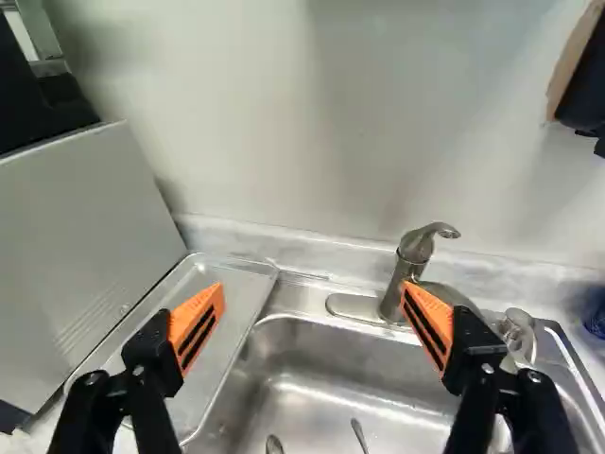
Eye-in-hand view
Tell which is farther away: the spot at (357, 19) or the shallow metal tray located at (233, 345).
shallow metal tray located at (233, 345)
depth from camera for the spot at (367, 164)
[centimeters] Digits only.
38.7
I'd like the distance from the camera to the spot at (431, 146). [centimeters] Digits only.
34.8
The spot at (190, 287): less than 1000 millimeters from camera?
yes
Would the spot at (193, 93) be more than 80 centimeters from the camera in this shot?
no
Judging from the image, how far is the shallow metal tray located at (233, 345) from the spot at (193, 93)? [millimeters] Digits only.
443
